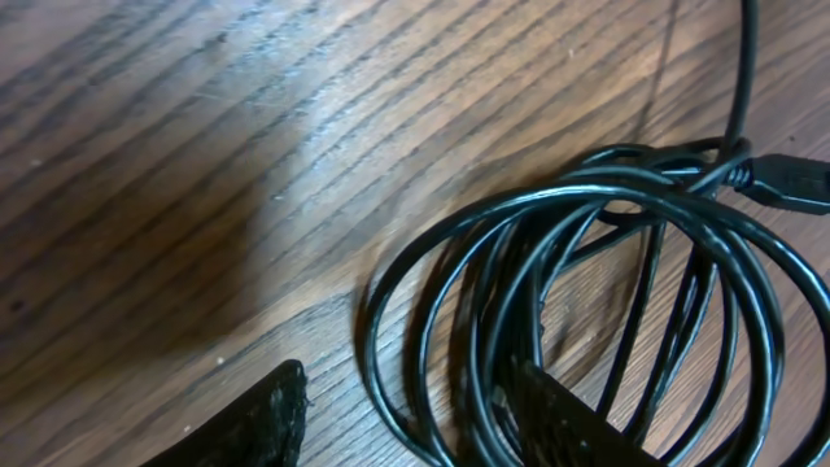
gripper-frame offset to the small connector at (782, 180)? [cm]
11 centimetres right, 3 centimetres up, 5 centimetres forward.

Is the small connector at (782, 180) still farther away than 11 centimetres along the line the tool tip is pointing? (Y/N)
N.

